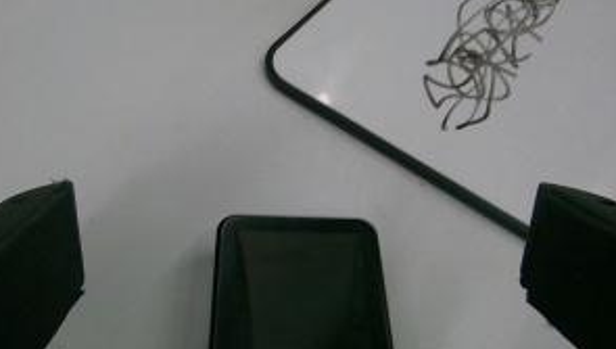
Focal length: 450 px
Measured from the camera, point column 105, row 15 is 22 cm away.
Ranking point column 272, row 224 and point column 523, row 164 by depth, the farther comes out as point column 523, row 164.
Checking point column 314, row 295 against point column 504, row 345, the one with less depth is point column 314, row 295.
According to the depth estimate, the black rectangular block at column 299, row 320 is 13 cm from the camera.
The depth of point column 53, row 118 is 18 cm.
